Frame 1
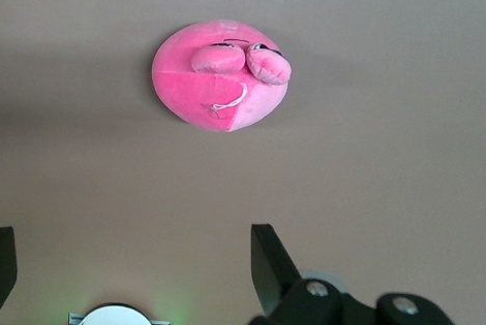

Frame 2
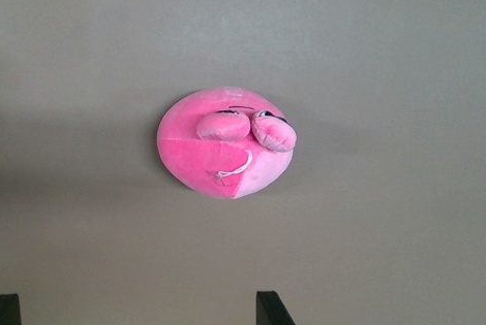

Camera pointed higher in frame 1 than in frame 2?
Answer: no
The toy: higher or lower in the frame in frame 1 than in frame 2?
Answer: higher
